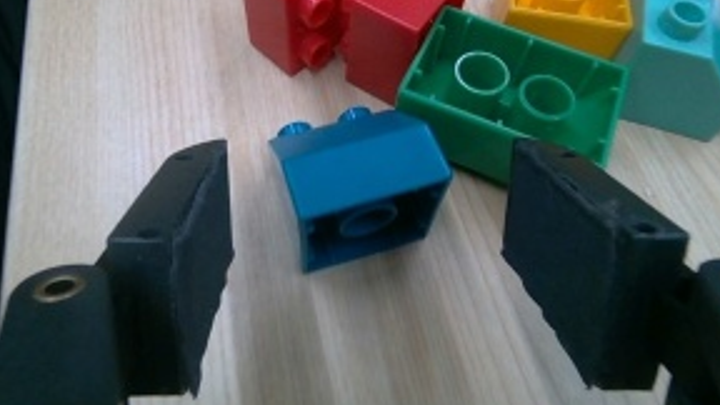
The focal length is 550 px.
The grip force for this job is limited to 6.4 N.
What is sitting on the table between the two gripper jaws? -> A blue toy brick
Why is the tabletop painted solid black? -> The tabletop isn't black; it has a pale wood-grain surface.
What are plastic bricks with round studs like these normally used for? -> They are normally snapped together to build toy structures.
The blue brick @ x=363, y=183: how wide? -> 1.2 in.
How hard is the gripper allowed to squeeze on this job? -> It may squeeze with up to 6.4 N of force.
